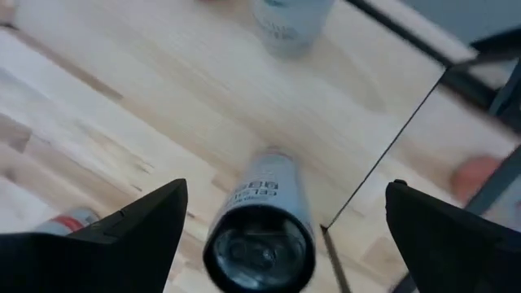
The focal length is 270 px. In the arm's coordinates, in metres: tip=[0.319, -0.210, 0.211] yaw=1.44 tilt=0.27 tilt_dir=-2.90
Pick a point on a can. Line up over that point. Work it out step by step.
Can: at (260, 236)
Spot straight below the gripper: (291, 149)
Offset right in the image ≈ -0.013 m
Offset up in the image ≈ -0.024 m
Image right, in the arm's axes = (cos(yaw), sin(yaw)) = (cos(1.44), sin(1.44)) = (0.130, 0.991)
Image up, in the arm's axes = (-sin(yaw), cos(yaw)) = (-0.991, 0.130)
Move = offset right × image right + offset up × image up = -0.013 × (0.130, 0.991) + (-0.024) × (-0.991, 0.130) = (0.022, -0.016) m
Target = tip + move = (0.319, -0.210) + (0.022, -0.016) = (0.341, -0.226) m
Length of the move = √(0.022² + (-0.016)²) = 0.027 m
Already lined up (within 0.02 m)? 0.027 ≥ 0.02, so no
